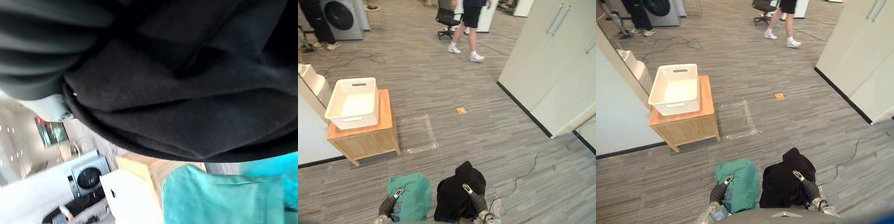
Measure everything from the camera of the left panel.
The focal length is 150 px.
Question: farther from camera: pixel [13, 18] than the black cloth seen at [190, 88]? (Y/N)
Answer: N.

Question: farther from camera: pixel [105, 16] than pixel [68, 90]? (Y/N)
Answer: N.

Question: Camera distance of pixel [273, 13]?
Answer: 7 centimetres.

